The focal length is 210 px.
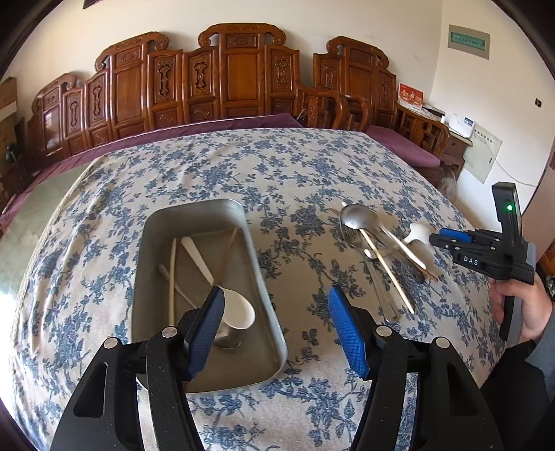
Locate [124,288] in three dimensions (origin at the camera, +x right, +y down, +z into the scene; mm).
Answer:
(-189, 65, 210)

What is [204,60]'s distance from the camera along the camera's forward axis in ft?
2.835

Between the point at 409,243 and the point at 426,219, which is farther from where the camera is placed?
the point at 426,219

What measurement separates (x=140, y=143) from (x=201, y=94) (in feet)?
1.471

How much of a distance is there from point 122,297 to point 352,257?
30.2 cm

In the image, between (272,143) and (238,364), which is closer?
(238,364)

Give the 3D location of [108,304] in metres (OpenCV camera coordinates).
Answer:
(-0.207, 0.083, 0.191)

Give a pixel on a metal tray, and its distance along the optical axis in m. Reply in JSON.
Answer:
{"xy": [245, 269], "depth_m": 0.249}

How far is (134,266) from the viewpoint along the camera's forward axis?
235mm

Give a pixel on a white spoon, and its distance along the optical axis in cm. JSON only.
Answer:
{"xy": [236, 312], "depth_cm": 19.0}

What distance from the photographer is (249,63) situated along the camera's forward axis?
940 mm

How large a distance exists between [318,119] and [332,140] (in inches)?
16.10

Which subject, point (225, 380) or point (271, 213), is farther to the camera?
point (271, 213)

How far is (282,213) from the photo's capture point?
327 millimetres

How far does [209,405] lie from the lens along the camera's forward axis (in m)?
0.139

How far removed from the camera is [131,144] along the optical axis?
0.840 m

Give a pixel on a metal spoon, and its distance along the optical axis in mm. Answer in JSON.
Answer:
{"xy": [357, 216], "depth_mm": 289}

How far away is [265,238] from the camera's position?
288 mm

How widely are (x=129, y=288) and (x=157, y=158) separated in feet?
1.243

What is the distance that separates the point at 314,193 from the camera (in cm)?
37.4
